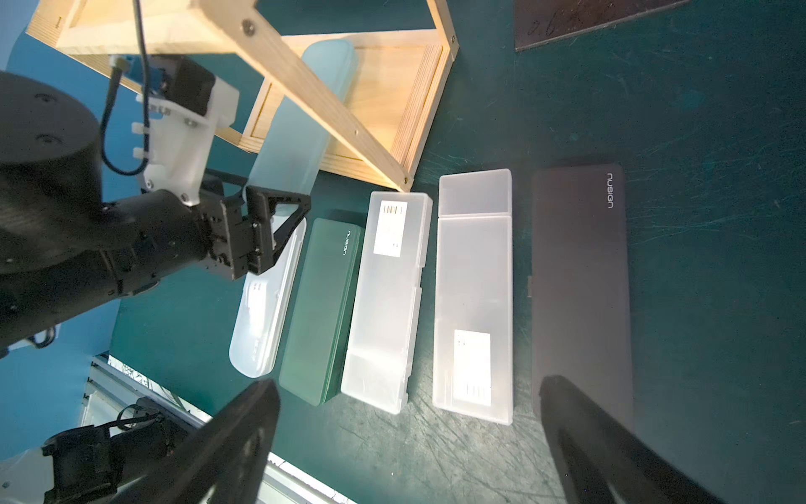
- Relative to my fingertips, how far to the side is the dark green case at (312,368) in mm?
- 107 millimetres left.
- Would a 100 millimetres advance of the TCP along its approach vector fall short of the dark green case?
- Yes
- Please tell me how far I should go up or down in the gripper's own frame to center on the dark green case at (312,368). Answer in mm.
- 184 millimetres down.
